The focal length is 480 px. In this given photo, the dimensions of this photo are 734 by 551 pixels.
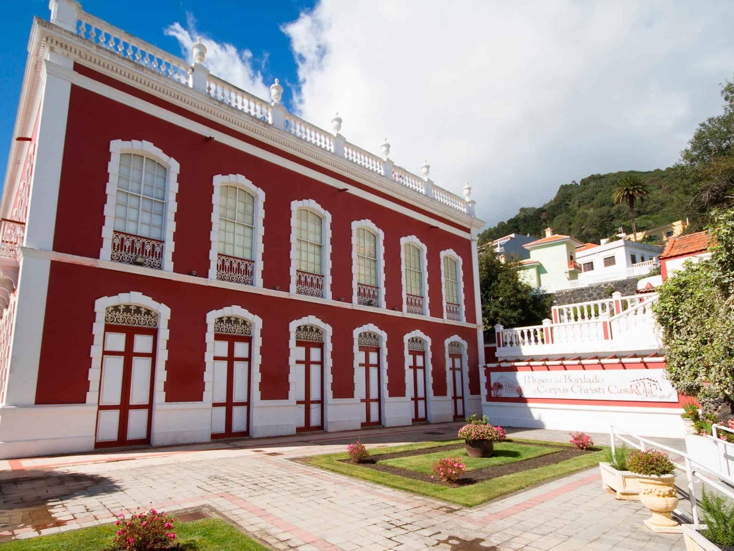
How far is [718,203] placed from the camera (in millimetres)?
34071

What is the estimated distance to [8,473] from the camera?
24.8 ft

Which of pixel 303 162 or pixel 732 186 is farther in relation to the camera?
pixel 732 186

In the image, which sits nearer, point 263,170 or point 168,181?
point 168,181

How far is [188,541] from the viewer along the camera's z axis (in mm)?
4675

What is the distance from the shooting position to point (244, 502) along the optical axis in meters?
6.28

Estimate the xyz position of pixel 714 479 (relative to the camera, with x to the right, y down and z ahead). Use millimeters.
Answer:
(5929, 3480, 8395)

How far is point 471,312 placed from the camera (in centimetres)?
2231

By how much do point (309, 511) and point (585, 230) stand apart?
238 feet

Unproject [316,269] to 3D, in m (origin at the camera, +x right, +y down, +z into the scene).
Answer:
(-1.69, -0.19, 15.85)

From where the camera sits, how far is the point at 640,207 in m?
73.7

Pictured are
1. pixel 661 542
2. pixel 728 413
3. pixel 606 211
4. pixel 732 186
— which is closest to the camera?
pixel 661 542

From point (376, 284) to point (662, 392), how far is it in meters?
9.55

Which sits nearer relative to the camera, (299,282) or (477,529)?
(477,529)

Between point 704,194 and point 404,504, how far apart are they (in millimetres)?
36157

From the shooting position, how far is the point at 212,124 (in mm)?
13526

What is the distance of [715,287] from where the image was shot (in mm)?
7852

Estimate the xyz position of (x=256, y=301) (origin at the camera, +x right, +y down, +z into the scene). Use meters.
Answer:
(-3.14, 0.74, 13.54)

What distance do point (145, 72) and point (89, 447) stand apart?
8.95m

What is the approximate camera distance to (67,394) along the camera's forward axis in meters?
9.72

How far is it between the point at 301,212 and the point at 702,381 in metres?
11.5

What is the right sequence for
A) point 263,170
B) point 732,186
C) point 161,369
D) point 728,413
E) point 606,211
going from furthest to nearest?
point 606,211 → point 732,186 → point 263,170 → point 161,369 → point 728,413

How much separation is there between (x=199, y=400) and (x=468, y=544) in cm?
848
